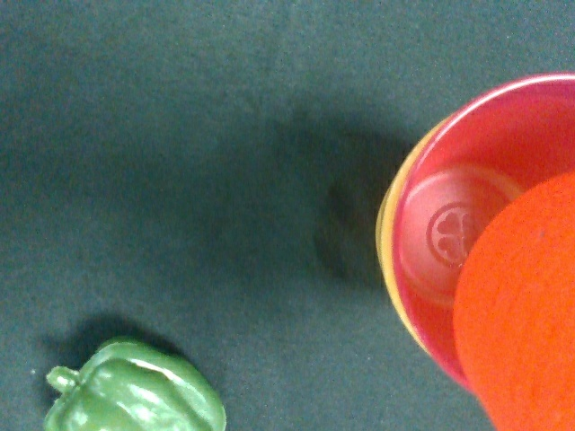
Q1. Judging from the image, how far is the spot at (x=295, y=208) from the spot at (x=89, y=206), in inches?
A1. I'd say 3 in.

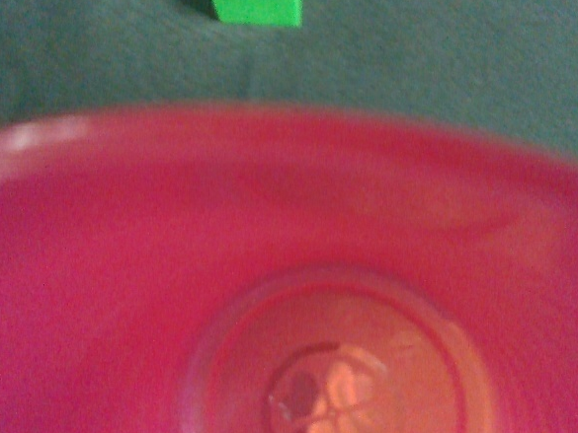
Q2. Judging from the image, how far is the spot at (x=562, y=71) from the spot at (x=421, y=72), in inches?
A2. I'd say 2 in.

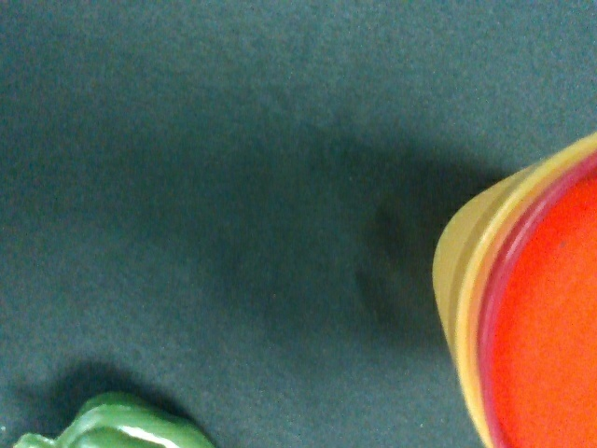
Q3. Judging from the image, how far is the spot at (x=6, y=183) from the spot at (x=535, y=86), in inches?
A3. I'd say 7 in.

